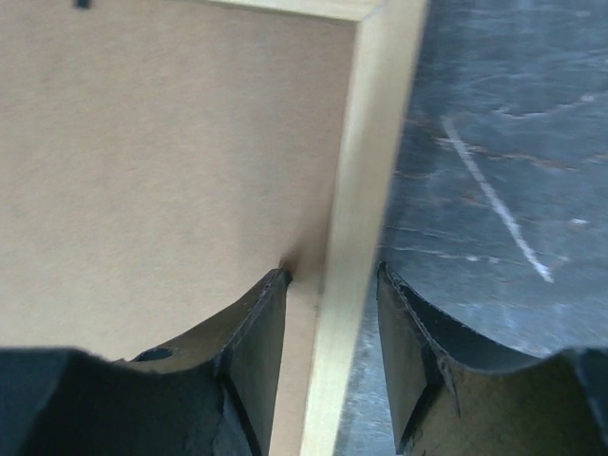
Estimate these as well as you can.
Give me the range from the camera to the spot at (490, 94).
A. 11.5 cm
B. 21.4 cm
A. 11.5 cm
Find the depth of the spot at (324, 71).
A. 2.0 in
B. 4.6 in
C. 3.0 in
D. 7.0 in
B. 4.6 in
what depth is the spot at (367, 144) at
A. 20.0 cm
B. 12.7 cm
B. 12.7 cm
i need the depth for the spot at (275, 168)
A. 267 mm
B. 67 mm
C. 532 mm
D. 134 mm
D. 134 mm
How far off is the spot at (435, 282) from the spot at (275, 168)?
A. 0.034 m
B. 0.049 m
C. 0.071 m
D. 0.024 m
C. 0.071 m
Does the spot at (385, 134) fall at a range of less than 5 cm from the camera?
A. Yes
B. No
B. No
